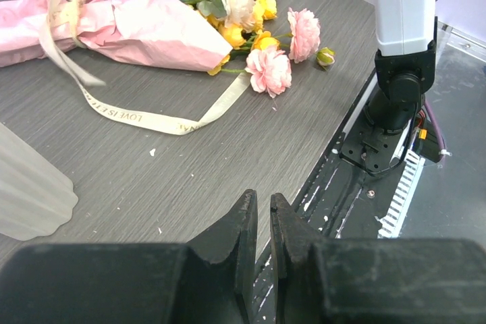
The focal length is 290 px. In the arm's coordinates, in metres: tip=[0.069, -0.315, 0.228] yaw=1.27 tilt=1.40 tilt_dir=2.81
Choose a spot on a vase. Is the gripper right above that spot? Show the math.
Vase: at (30, 199)
Going straight down, the gripper lands at: (239, 272)
Offset right in the image ≈ -0.200 m
Offset up in the image ≈ 0.047 m
Image right, in the arm's axes = (cos(yaw), sin(yaw)) = (cos(1.27), sin(1.27)) = (0.296, 0.955)
Image up, in the arm's axes = (-sin(yaw), cos(yaw)) = (-0.955, 0.296)
Move = offset right · image right + offset up · image up = -0.200 · (0.296, 0.955) + 0.047 · (-0.955, 0.296) = (-0.104, -0.177) m
Goal = tip + move = (0.069, -0.315) + (-0.104, -0.177) = (-0.035, -0.492) m
Distance to move = √((-0.104)² + (-0.177)²) = 0.205 m
Lined up (within 0.02 m)? 0.205 ≥ 0.02, so no
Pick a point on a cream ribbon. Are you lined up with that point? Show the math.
Cream ribbon: at (160, 123)
Going straight down, the gripper lands at: (239, 272)
Offset right in the image ≈ -0.116 m
Offset up in the image ≈ 0.188 m
Image right, in the arm's axes = (cos(yaw), sin(yaw)) = (cos(1.27), sin(1.27)) = (0.296, 0.955)
Image up, in the arm's axes = (-sin(yaw), cos(yaw)) = (-0.955, 0.296)
Move = offset right · image right + offset up · image up = -0.116 · (0.296, 0.955) + 0.188 · (-0.955, 0.296) = (-0.214, -0.055) m
Goal = tip + move = (0.069, -0.315) + (-0.214, -0.055) = (-0.145, -0.370) m
Distance to move = √((-0.214)² + (-0.055)²) = 0.221 m
Lined up (within 0.02 m)? 0.221 ≥ 0.02, so no
